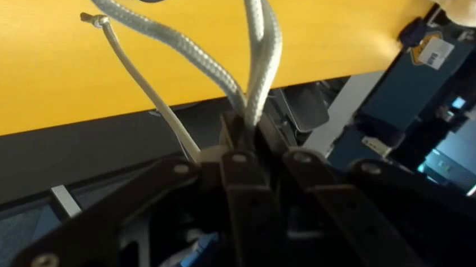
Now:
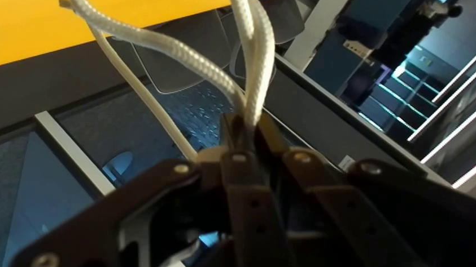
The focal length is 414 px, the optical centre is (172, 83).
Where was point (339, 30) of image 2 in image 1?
[357, 126]
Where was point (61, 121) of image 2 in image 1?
[76, 196]
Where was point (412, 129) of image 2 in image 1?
hidden
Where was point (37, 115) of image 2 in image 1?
[54, 189]
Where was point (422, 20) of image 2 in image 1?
[439, 123]
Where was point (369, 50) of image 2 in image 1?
[388, 148]
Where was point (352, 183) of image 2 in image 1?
on the gripper
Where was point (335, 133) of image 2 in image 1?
hidden
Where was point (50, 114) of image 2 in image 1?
[67, 189]
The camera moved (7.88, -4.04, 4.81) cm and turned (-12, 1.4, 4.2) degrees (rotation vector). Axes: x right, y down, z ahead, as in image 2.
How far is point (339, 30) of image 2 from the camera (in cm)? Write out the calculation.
Same point in image 1: (357, 126)
Lens distortion: small
With the camera's turn undone = (357, 126) rotated by (12, -1.4, -4.2) degrees = (345, 26)
Parallax in x = 345 - 339 = 6 px, too small to triangulate
Estimated depth ≈ 433.8 cm
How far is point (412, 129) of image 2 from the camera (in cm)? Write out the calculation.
Same point in image 1: hidden, so can't triangulate
Estimated depth ≈ 624.1 cm
